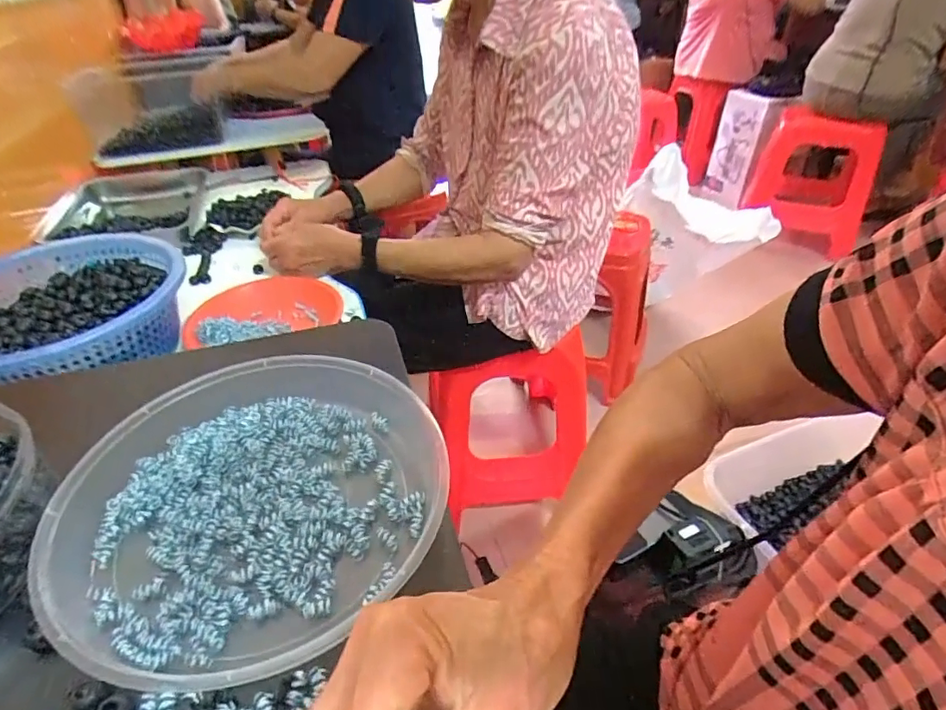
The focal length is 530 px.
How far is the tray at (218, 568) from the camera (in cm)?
33.9
